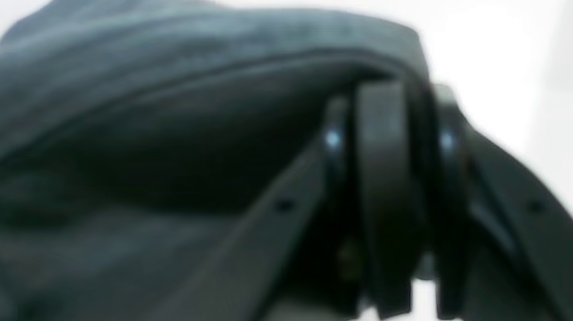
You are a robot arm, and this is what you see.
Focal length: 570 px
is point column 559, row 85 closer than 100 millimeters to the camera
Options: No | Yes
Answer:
No
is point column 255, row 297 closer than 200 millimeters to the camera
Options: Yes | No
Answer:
Yes
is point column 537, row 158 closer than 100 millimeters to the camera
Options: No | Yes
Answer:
No
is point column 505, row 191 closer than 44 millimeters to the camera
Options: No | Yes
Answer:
No
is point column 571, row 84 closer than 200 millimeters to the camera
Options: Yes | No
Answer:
No
